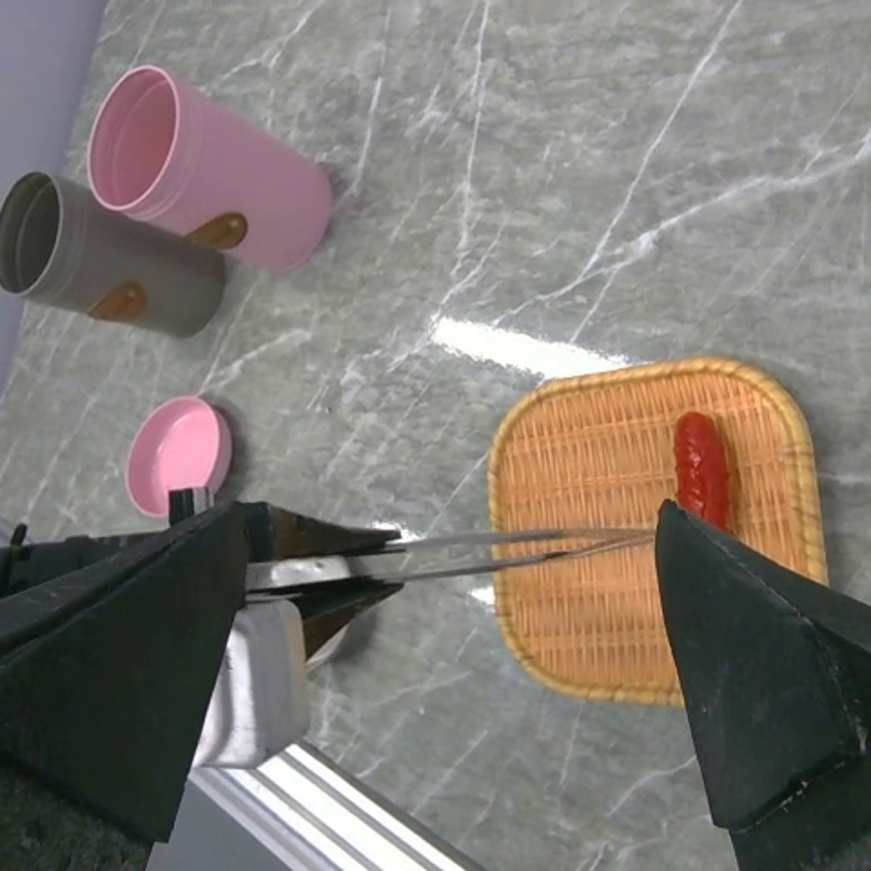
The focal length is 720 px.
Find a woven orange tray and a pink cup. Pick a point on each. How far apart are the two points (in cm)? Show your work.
Woven orange tray: pixel (581, 454), depth: about 46.3 cm
Pink cup: pixel (182, 164), depth: about 48.9 cm
Difference in the image plane: about 33.7 cm
Depth difference = 48.9 - 46.3 = 2.6 cm
Total distance = sqrt(difference in the image plane^2 + depth difference^2) = sqrt(33.7^2 + 2.6^2) = 33.8 cm
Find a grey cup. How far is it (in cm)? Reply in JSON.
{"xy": [66, 253], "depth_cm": 54.3}
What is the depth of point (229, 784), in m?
0.602
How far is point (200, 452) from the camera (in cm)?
65.4
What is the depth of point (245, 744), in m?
0.184
